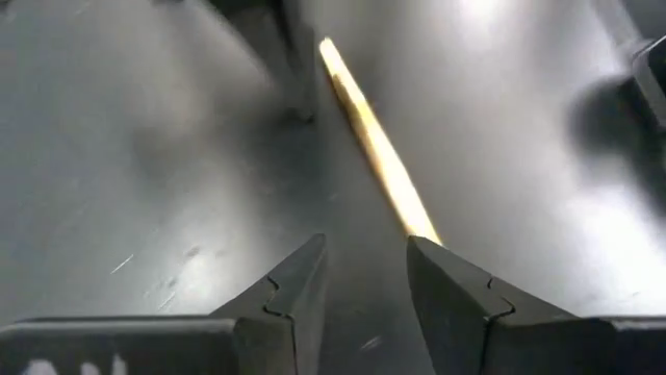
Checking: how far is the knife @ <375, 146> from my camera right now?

0.151 metres

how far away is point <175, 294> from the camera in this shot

0.127 metres

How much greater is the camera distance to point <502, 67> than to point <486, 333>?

0.112 metres

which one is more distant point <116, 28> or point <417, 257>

point <116, 28>

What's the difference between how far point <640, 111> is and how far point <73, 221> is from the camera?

0.032 metres

